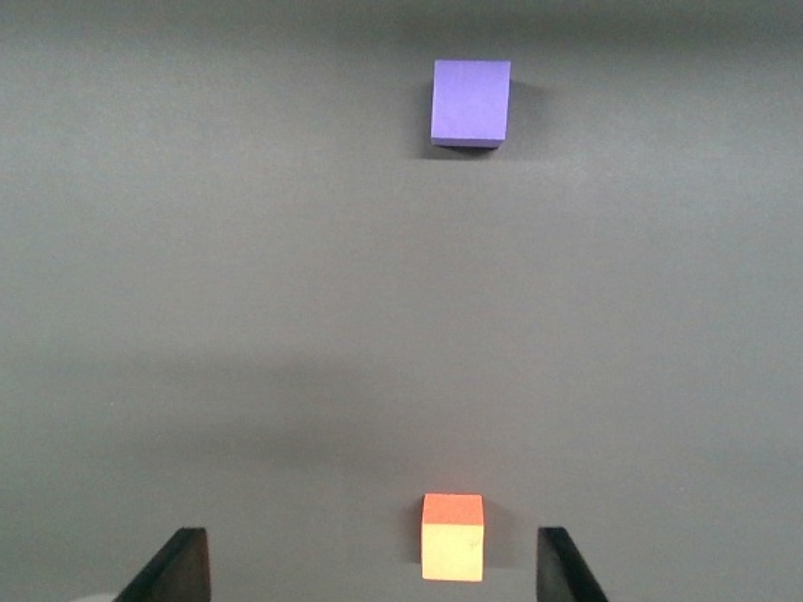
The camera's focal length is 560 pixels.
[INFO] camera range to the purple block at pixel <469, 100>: 17.9 inches.
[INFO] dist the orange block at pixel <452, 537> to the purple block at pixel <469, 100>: 15.8 inches.
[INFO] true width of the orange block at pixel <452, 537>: 2.5 inches.
